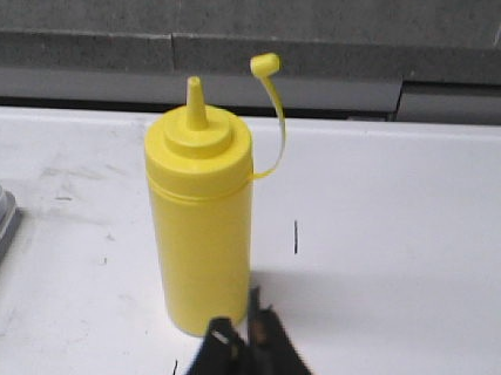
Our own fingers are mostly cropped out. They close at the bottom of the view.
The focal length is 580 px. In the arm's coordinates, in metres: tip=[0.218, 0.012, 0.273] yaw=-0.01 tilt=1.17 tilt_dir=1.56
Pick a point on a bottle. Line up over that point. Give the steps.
Bottle: at (197, 145)
Spot straight below the gripper: below the image
Offset right in the image ~ -0.024 m
Offset up in the image ~ 0.176 m
Image right, in the arm's axes = (cos(yaw), sin(yaw)) = (cos(-0.01), sin(-0.01)) = (1.000, -0.010)
Image up, in the arm's axes = (-sin(yaw), cos(yaw)) = (0.010, 1.000)
Move = offset right * image right + offset up * image up = -0.024 * (1.000, -0.010) + 0.176 * (0.010, 1.000) = (-0.022, 0.176) m
Target = tip + move = (0.218, 0.012) + (-0.022, 0.176) = (0.196, 0.188) m
Distance to move = sqrt((-0.022)**2 + 0.176**2) = 0.177 m
Already lined up (within 0.02 m)? 0.177 >= 0.02, so no
